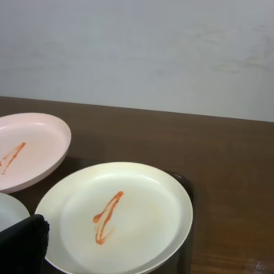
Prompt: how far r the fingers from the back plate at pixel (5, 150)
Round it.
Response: 41 cm

